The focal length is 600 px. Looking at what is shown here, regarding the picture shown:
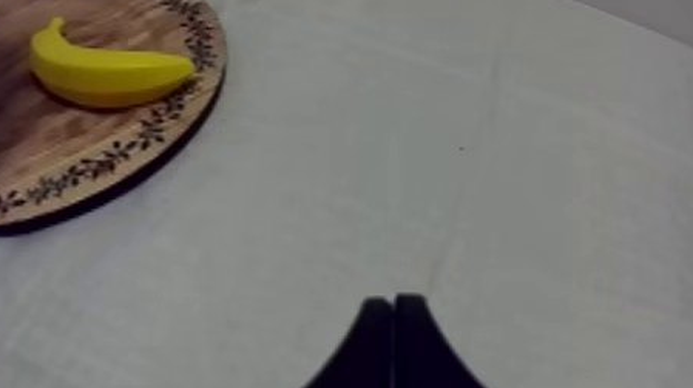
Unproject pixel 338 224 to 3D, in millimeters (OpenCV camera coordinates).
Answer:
(-4, 17, 337)

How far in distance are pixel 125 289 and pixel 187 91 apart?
145mm

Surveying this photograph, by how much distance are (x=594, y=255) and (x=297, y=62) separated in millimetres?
249

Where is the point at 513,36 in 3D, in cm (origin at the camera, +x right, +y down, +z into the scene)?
(14.6, -14.0, 50.5)

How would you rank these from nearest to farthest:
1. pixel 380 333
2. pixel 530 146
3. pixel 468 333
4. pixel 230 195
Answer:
pixel 380 333 → pixel 468 333 → pixel 230 195 → pixel 530 146

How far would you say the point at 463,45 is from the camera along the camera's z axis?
0.481m

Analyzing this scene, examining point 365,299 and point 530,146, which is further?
point 530,146

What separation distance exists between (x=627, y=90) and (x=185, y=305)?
403mm

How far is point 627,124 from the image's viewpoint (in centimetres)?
44.5

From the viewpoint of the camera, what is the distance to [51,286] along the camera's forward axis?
0.282 metres

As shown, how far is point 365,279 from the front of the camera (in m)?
0.315

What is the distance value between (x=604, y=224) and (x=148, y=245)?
280mm

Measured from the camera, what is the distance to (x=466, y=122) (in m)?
0.414

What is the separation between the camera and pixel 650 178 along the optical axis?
40.4 cm

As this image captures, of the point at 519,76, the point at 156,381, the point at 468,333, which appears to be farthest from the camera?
the point at 519,76

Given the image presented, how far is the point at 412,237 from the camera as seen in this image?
34.0 cm

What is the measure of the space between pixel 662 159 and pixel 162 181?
0.362 meters

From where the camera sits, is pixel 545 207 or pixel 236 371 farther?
pixel 545 207

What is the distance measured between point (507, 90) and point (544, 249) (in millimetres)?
152

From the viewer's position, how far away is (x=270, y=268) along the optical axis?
1.026ft

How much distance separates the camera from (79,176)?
1.059 ft

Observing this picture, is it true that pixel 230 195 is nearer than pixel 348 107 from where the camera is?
Yes

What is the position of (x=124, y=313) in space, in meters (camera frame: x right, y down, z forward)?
(-0.111, 0.059, 0.280)
